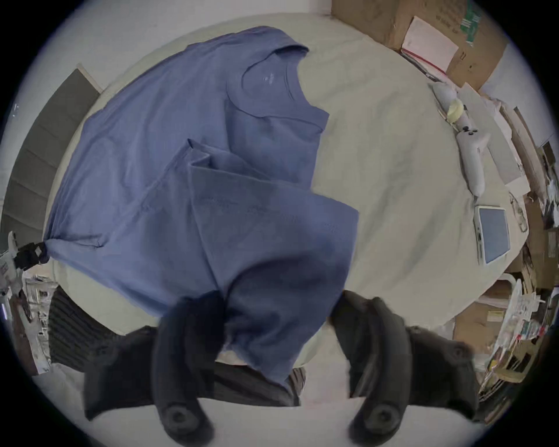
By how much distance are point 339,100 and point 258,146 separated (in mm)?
106

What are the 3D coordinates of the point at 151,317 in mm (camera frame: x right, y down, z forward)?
(-118, 86, 106)

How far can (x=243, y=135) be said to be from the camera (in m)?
0.130

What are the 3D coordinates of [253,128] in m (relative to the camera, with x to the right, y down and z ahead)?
(-0.023, -0.085, 0.131)

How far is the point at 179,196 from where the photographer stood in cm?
12.1

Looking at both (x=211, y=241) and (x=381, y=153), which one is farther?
(x=381, y=153)

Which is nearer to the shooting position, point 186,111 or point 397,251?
point 397,251

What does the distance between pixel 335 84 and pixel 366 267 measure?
7.95 inches

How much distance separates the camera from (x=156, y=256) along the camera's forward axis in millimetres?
112

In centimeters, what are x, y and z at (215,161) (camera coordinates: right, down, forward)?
(-5.4, -5.3, 12.7)

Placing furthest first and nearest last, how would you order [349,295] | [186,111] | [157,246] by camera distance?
1. [186,111]
2. [157,246]
3. [349,295]

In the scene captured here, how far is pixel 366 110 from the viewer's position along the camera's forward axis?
13.4cm

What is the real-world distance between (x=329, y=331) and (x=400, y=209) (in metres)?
0.110

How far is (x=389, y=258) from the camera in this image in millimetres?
105

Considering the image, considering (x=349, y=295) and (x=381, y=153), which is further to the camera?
(x=381, y=153)

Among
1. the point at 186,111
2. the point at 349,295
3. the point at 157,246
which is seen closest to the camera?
the point at 349,295

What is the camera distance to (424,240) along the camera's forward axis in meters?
0.105

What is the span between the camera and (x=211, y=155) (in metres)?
0.127

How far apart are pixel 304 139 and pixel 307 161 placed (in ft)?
0.071

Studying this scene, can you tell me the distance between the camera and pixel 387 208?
0.368 ft

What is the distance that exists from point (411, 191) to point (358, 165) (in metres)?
0.055

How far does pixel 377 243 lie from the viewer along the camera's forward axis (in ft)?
0.353

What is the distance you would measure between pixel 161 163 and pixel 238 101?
0.339 feet
